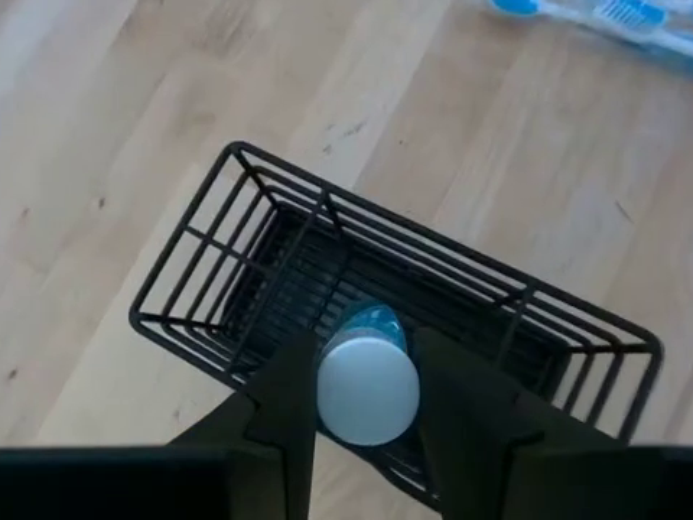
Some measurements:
Input: Can you tell how far pixel [7, 113] is from the camera?
Output: 291 millimetres.
Input: Quick one: depth of pixel [367, 487]?
Output: 229 millimetres.
Input: What distance separates pixel [327, 379] from pixel [7, 113]?
Output: 316 millimetres.
Input: Depth of pixel [429, 57] from the viewer?
Output: 271 millimetres.
Input: Quick one: depth of pixel [327, 379]?
Output: 95 millimetres.
Input: Which is the more distant of pixel [464, 175] and pixel [384, 408]?
Output: Pixel [464, 175].
Input: What depth would a depth sensor at the camera report for pixel [412, 129]?
Output: 263 millimetres.
